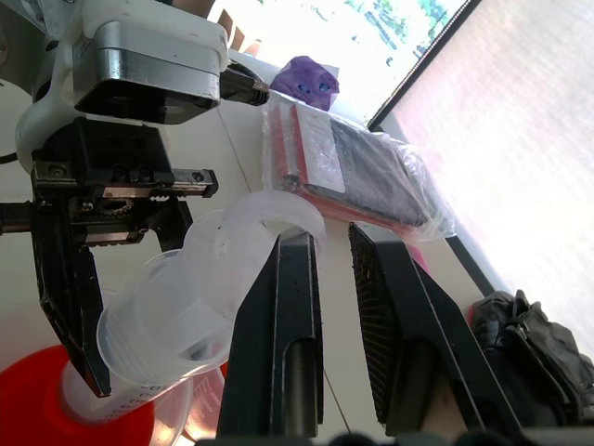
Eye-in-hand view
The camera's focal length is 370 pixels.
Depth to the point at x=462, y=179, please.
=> ~85cm
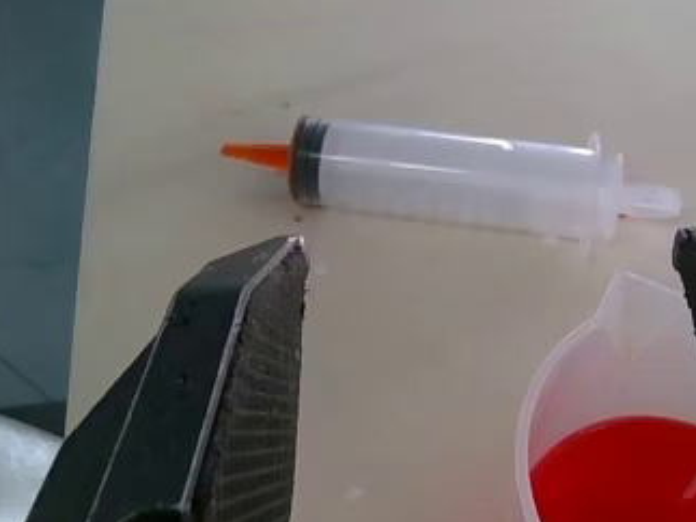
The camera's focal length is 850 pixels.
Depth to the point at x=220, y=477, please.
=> ~6cm
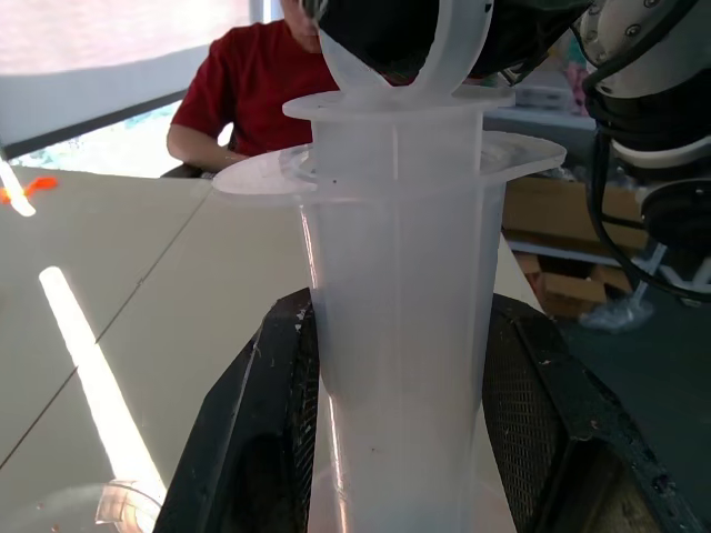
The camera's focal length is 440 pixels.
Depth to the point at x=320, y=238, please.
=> ~8cm
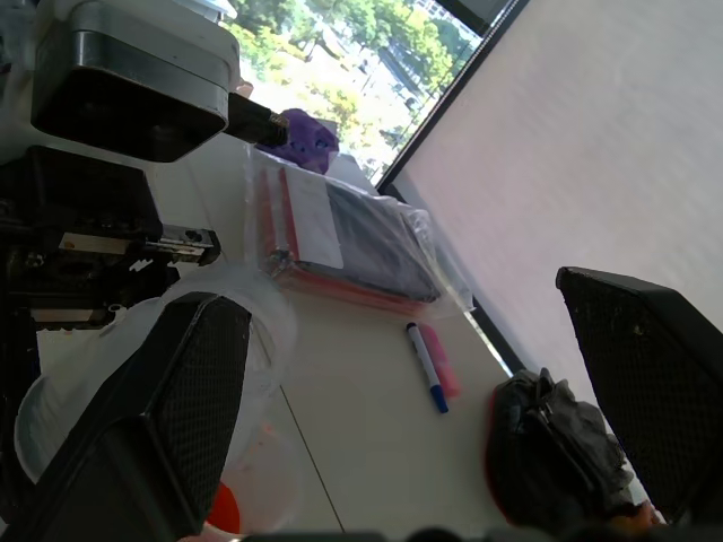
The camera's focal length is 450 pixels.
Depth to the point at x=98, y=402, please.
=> ~6cm
